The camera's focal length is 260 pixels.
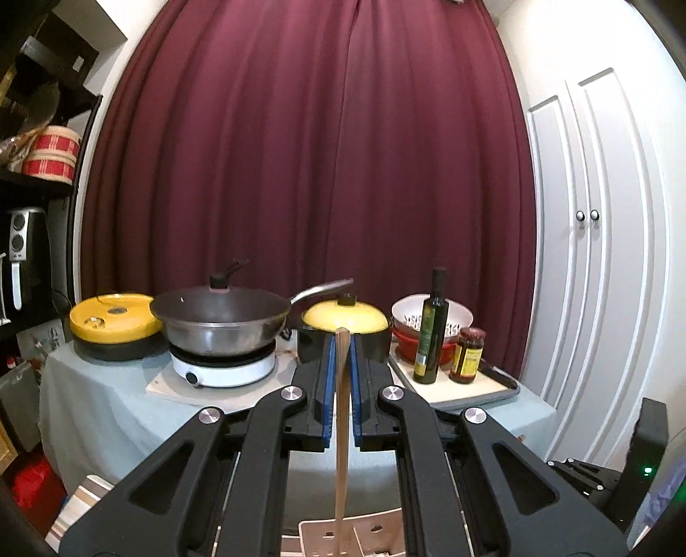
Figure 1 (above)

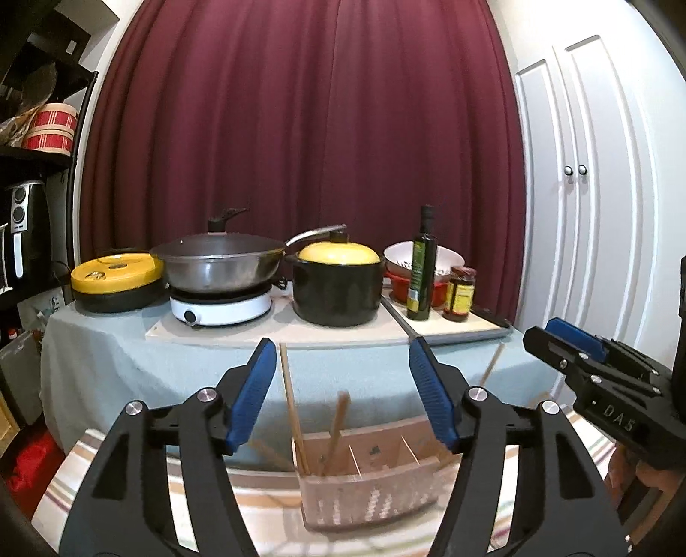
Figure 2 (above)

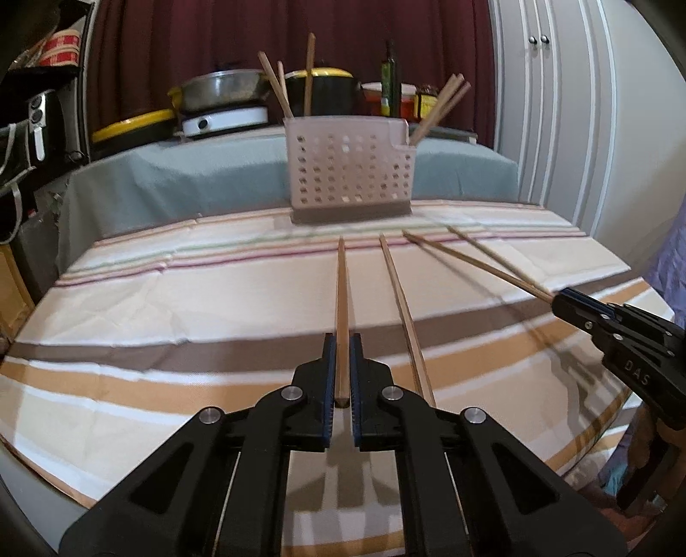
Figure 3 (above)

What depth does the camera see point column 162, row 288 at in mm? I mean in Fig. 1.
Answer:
Point column 162, row 288 appears at a camera distance of 807 mm.
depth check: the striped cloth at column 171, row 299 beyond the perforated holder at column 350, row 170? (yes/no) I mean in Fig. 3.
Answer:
No.
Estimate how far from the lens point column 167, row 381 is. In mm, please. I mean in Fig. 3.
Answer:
In camera coordinates, point column 167, row 381 has a depth of 146 mm.
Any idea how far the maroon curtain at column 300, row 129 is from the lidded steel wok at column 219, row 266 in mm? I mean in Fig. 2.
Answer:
The distance from the maroon curtain at column 300, row 129 to the lidded steel wok at column 219, row 266 is 648 mm.
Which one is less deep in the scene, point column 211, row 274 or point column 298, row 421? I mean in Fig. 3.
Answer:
Looking at point column 211, row 274 and point column 298, row 421, what sits nearer the lens is point column 298, row 421.
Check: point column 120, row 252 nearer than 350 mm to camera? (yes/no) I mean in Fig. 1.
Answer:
No.
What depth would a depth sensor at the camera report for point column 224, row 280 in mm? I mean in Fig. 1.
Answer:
The camera's distance to point column 224, row 280 comes out to 544 mm.
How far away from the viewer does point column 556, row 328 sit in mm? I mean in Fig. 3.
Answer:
Point column 556, row 328 is at a depth of 183 mm.
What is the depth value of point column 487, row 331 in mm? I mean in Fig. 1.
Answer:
The image puts point column 487, row 331 at a depth of 880 mm.
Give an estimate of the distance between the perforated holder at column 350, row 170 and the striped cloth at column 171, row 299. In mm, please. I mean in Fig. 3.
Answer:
Between the perforated holder at column 350, row 170 and the striped cloth at column 171, row 299, the distance is 272 mm.
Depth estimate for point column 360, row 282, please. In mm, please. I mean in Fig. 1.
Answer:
Point column 360, row 282 is at a depth of 898 mm.
